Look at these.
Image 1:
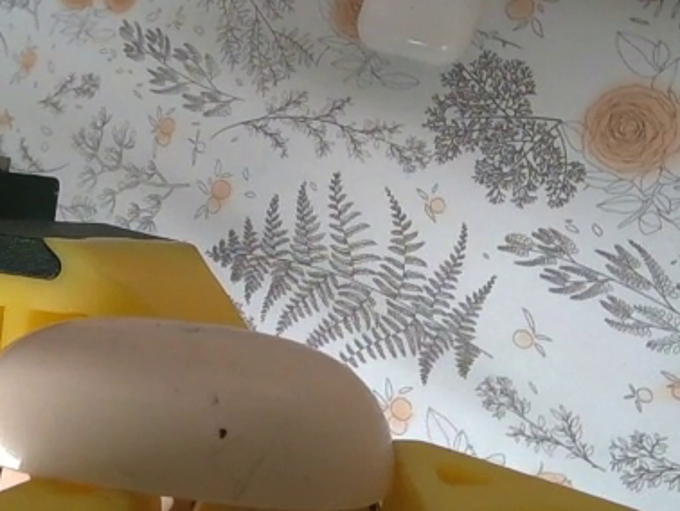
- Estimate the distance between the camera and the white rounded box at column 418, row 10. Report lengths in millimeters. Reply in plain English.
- 340 millimetres from the camera.
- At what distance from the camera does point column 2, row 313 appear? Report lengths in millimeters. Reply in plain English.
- It's 102 millimetres away.
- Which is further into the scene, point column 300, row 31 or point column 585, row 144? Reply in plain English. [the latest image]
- The farther one is point column 300, row 31.
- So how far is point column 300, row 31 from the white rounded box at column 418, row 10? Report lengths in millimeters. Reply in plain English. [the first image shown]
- They're about 76 millimetres apart.
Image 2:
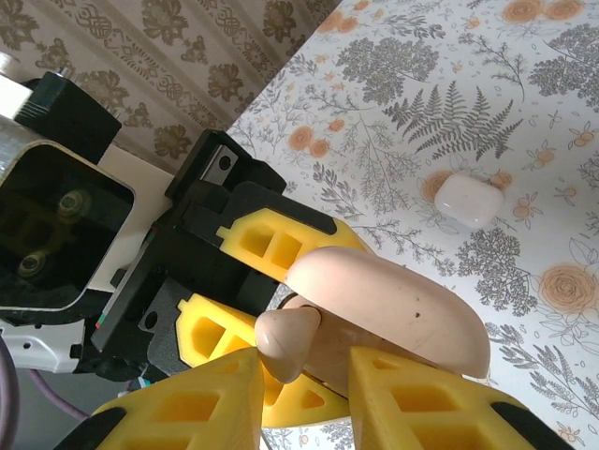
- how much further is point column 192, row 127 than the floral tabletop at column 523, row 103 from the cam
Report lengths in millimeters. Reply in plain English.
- I'd say 280 millimetres.
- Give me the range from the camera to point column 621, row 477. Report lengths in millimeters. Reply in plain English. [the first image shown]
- Its depth is about 312 millimetres.
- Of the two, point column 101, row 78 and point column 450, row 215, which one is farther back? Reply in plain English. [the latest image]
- Point column 101, row 78 is deeper.
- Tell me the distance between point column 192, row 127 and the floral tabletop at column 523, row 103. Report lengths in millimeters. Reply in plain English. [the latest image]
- ~516 millimetres
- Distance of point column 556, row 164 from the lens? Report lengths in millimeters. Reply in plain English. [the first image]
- 330 millimetres or so.
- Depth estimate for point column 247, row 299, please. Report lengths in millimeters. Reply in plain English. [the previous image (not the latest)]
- It's roughly 387 millimetres from the lens.
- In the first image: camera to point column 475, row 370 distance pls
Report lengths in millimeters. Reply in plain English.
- Maybe 337 millimetres.
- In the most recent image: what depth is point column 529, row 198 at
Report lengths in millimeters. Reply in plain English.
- Roughly 344 millimetres from the viewpoint.
